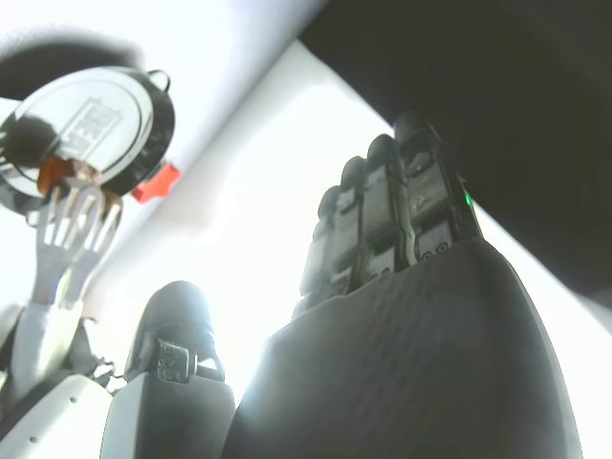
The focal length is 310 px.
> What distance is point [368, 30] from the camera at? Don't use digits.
forty-five centimetres
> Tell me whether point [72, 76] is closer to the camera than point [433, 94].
yes
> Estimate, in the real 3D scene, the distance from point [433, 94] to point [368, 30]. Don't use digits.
thirteen centimetres
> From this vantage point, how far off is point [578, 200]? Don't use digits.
forty-six centimetres
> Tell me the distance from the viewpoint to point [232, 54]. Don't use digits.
thirty-five centimetres
